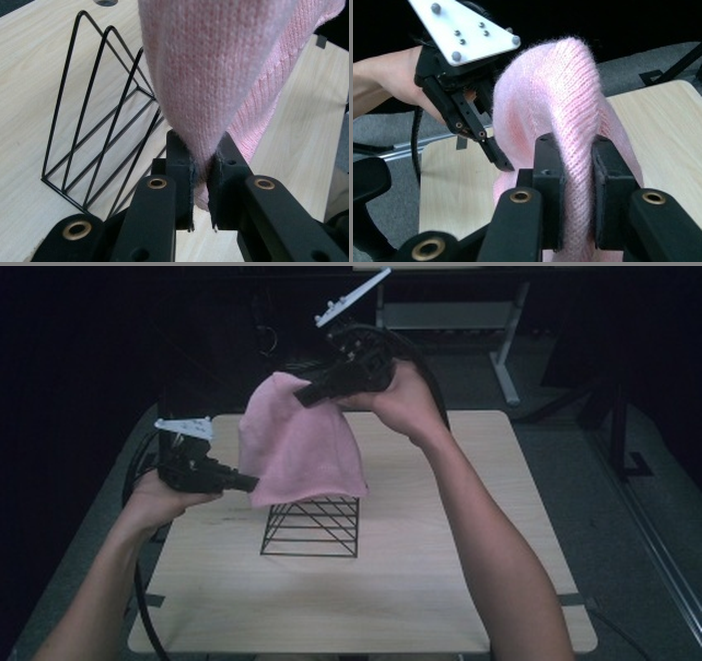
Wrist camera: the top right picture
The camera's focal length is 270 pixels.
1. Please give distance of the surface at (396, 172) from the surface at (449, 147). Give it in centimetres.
91.3 cm
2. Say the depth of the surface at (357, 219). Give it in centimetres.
53.9 cm
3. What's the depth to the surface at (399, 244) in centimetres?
111.5 cm
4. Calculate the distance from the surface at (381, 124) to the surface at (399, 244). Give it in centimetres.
69.2 cm
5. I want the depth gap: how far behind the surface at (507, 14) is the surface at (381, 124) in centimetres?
50.0 cm
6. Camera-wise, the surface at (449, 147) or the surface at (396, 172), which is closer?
the surface at (449, 147)
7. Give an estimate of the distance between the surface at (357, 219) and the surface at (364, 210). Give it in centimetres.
1.9 cm
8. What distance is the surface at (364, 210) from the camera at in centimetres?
54.6 cm
